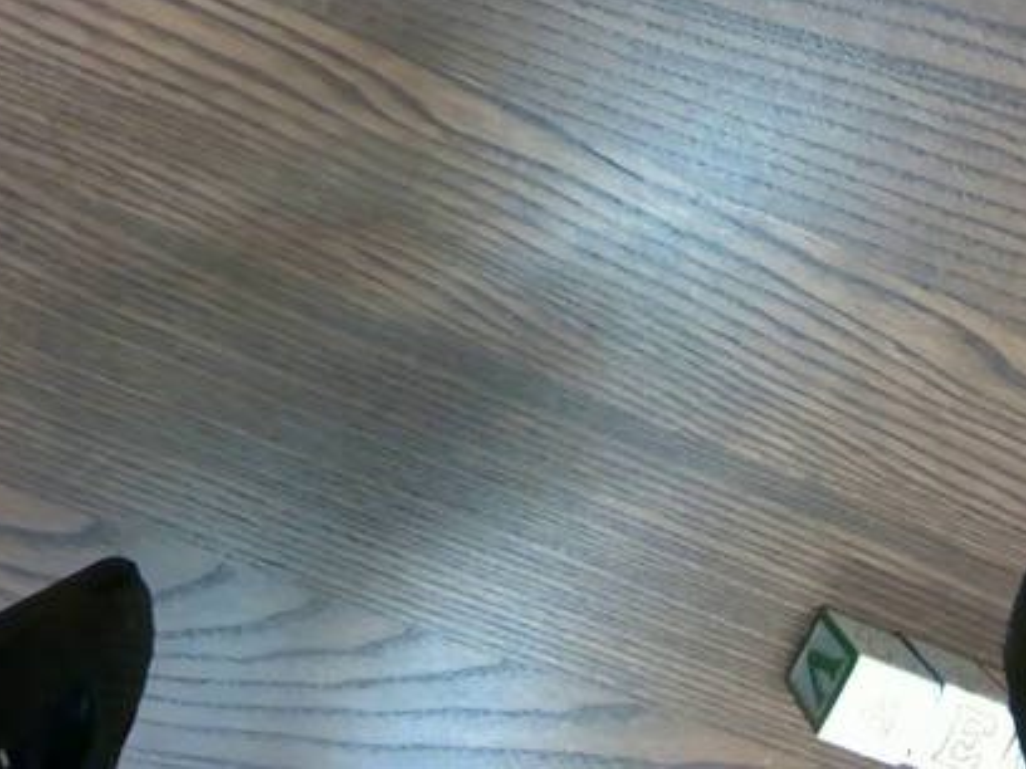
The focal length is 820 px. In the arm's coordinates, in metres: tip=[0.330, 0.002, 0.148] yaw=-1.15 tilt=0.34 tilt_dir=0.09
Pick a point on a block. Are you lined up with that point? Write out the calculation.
Block: pixel (861, 684)
Where the gripper would land: (506, 359)
Error right in the image ≈ 0.105 m
Error up in the image ≈ -0.095 m
Image right, in the arm's axes = (cos(yaw), sin(yaw)) = (cos(-1.15), sin(-1.15)) = (0.408, -0.913)
Image up, in the arm's axes = (-sin(yaw), cos(yaw)) = (0.913, 0.408)
Move = error right × image right + error up × image up = 0.105 × (0.408, -0.913) + (-0.095) × (0.913, 0.408) = (-0.044, -0.135) m
Target = tip + move = (0.330, 0.002) + (-0.044, -0.135) = (0.286, -0.133) m
Length of the move = √((-0.044)² + (-0.135)²) = 0.142 m
Lined up (within 0.02 m)? 0.142 ≥ 0.02, so no
